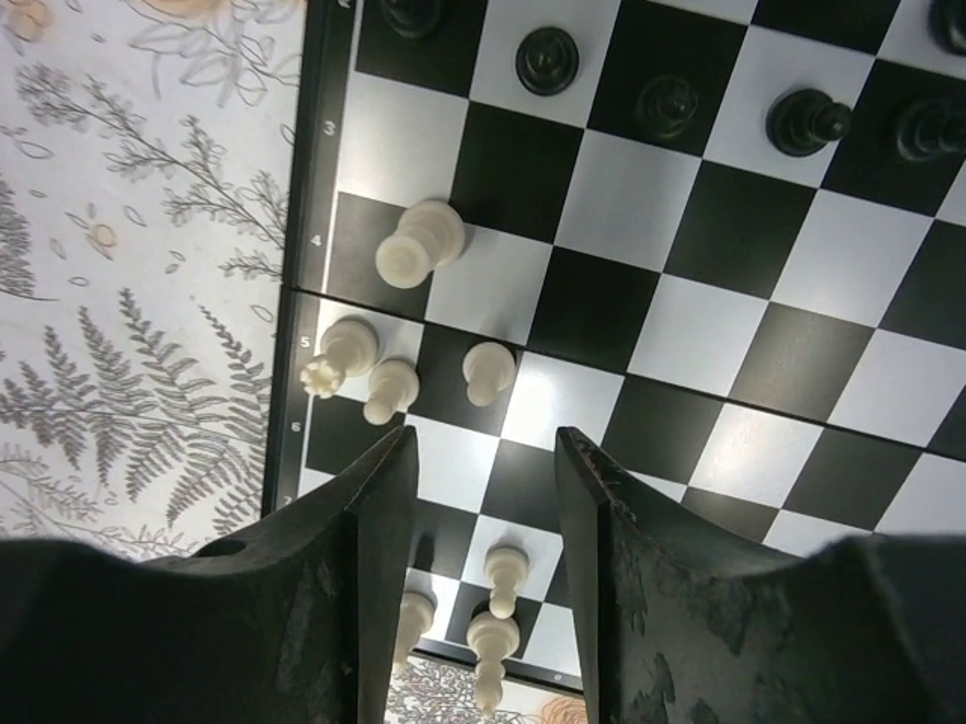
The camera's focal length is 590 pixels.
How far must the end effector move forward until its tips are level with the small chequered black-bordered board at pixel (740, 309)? 39mm.
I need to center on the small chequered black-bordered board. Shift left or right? Right.
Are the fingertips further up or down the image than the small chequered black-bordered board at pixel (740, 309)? Down.
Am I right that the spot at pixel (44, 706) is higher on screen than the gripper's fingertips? No.
